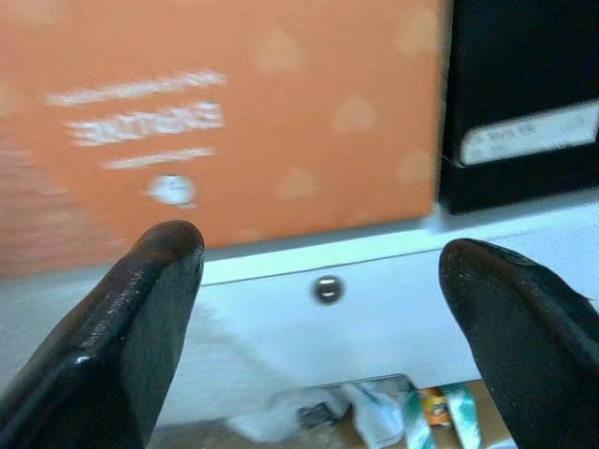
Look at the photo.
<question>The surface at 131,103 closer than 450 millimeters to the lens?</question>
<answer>Yes.</answer>
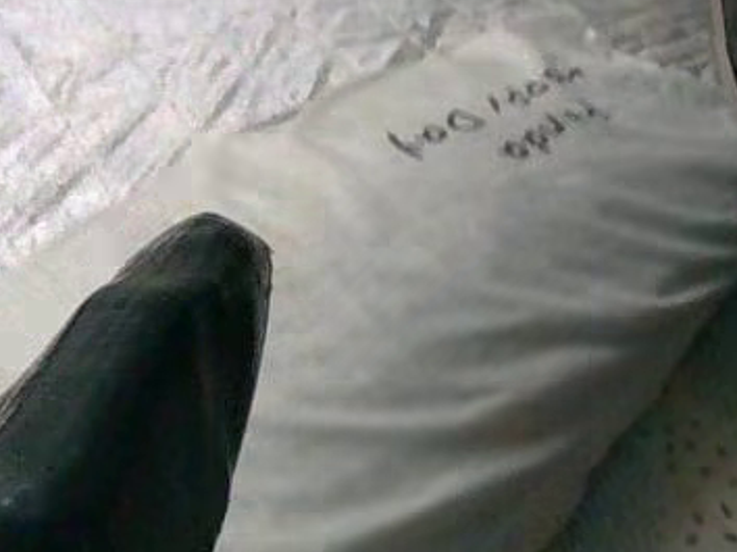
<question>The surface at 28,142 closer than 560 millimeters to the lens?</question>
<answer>No.</answer>
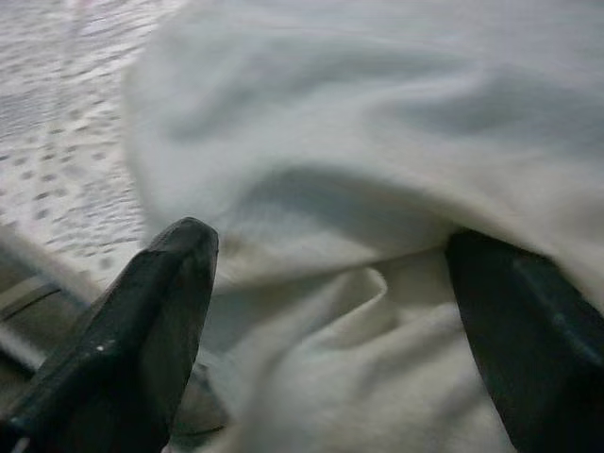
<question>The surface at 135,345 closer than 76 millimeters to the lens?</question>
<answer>Yes.</answer>
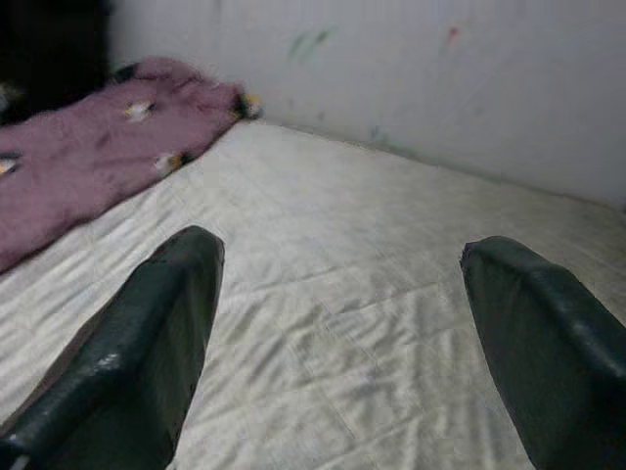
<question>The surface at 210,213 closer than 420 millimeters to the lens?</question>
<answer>No.</answer>
